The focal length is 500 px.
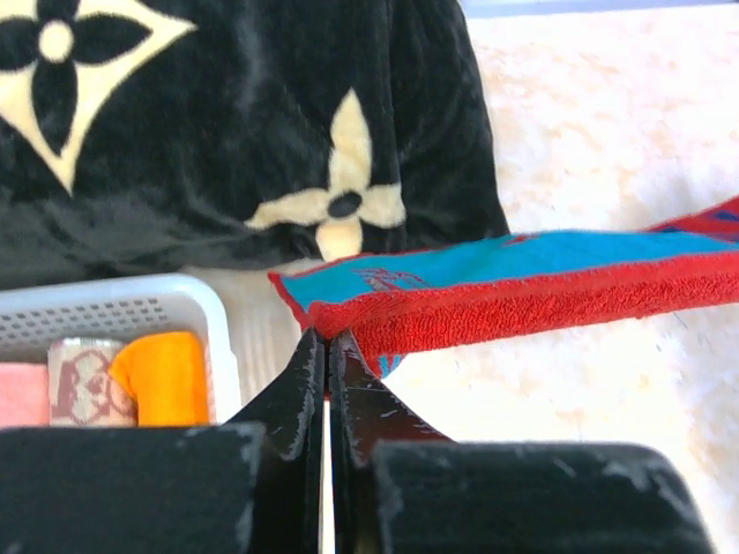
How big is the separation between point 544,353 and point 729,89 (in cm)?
39.6

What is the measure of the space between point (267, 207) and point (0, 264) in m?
0.193

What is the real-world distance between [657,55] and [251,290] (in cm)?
53.6

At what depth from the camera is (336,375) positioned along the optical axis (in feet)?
0.350

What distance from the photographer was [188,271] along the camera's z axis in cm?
45.0

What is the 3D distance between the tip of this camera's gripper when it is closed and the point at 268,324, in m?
0.313

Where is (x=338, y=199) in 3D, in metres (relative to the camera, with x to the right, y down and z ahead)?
(-0.023, -0.057, 0.367)

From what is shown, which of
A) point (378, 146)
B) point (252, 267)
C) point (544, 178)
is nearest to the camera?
point (378, 146)

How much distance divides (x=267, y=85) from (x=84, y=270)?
193 millimetres

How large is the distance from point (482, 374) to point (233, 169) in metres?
0.285

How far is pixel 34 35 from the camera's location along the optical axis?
0.274 metres

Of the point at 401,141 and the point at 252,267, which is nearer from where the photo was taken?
the point at 401,141

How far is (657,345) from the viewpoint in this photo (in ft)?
1.620

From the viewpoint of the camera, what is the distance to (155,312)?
1.201ft

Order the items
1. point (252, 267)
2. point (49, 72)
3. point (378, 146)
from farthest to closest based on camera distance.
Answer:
point (252, 267) > point (378, 146) > point (49, 72)

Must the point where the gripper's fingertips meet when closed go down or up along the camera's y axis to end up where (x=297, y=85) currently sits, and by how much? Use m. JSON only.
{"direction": "up", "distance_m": 0.141}

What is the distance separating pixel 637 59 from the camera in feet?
1.951

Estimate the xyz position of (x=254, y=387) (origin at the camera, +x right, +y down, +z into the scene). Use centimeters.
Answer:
(-10.2, 9.7, 43.2)

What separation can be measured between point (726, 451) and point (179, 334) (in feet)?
1.612

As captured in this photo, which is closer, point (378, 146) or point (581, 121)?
point (378, 146)

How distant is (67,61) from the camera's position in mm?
279

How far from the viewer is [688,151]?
565mm

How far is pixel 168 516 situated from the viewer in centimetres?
2.9

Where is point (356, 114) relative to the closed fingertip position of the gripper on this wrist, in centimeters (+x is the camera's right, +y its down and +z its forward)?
(0.3, -12.7, 18.2)

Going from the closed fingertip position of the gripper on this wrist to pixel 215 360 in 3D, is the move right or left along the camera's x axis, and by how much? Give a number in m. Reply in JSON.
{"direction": "left", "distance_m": 0.094}

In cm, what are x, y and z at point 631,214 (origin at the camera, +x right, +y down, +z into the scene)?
(26.7, -6.5, 53.2)
